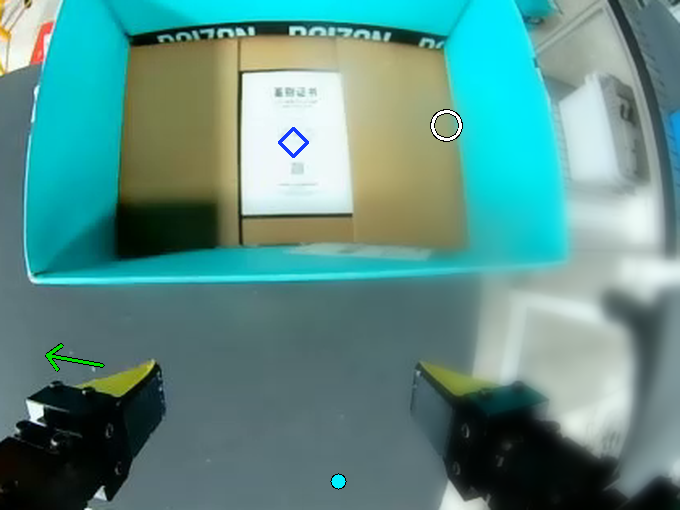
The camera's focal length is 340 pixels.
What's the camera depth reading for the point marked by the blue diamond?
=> Roughly 34.2 cm.
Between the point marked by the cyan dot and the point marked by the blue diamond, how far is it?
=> Roughly 40.6 cm.
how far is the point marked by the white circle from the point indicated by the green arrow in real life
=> Roughly 57.0 cm.
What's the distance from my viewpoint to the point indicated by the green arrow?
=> Roughly 30.0 cm.
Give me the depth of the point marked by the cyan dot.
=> Roughly 36.2 cm.
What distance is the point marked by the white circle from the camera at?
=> Roughly 36.5 cm.
